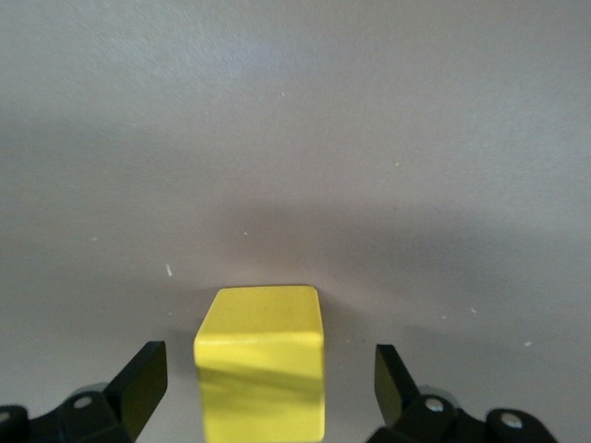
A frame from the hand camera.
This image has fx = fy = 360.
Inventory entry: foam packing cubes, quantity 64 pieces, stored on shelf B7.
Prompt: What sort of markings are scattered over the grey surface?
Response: Small pale specks

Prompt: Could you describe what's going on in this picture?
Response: A bright yellow block with rounded edges sits on a plain grey surface dotted with a few pale specks. Two black gripper fingers reach in from the lower left and lower right, one on each side of the block.

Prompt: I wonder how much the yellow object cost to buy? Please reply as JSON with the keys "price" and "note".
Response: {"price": null, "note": "The photo can't show what the yellow object cost."}

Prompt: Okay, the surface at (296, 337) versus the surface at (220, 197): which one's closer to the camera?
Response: The surface at (296, 337).

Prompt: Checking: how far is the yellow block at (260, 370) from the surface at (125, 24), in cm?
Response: 15.2 cm.

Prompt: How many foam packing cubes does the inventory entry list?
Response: The entry lists 64 pieces.

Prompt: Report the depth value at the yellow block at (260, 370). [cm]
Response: 13.0 cm.

